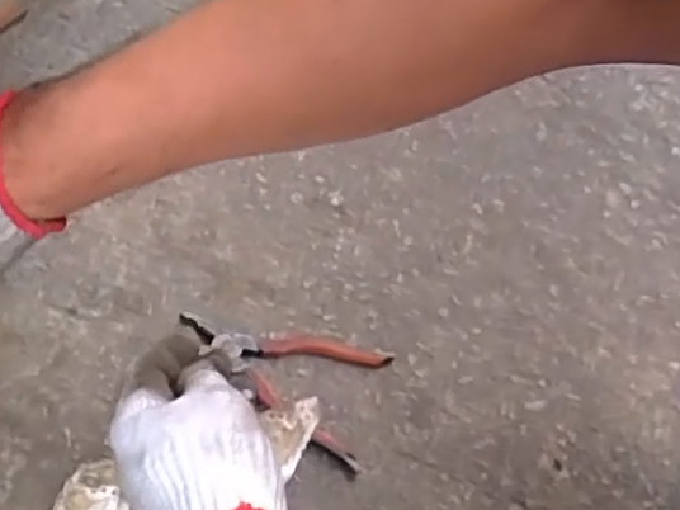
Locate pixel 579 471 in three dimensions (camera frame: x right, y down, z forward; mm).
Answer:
(197, 181, 708)

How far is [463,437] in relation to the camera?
2.319ft

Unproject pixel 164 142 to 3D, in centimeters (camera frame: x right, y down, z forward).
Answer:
(-6.8, -4.3, 30.6)

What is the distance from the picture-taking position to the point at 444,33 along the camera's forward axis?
304 mm

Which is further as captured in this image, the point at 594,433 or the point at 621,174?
the point at 621,174

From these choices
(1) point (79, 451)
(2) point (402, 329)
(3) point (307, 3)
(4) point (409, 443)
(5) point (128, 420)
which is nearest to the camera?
(3) point (307, 3)

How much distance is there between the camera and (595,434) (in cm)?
73.6

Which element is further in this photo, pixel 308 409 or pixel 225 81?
pixel 308 409

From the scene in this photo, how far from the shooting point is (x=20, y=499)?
0.58 meters

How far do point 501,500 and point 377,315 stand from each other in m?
0.19

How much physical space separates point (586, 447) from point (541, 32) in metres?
0.50

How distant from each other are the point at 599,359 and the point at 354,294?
0.776 ft

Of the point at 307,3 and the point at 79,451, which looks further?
the point at 79,451

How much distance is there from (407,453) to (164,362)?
1.018 feet

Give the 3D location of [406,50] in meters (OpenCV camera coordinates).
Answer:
(0.024, -0.076, 0.303)

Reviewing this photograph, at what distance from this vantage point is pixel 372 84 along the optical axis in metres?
0.31

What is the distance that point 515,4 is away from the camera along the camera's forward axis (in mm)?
304

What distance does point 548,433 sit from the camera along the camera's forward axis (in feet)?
2.38

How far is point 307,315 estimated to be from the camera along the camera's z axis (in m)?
0.74

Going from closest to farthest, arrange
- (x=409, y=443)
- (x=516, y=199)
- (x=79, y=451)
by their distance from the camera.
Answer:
(x=79, y=451) < (x=409, y=443) < (x=516, y=199)

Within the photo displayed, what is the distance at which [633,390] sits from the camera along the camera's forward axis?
0.78 metres

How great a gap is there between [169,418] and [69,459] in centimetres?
28.5

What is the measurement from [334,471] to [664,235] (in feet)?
1.60
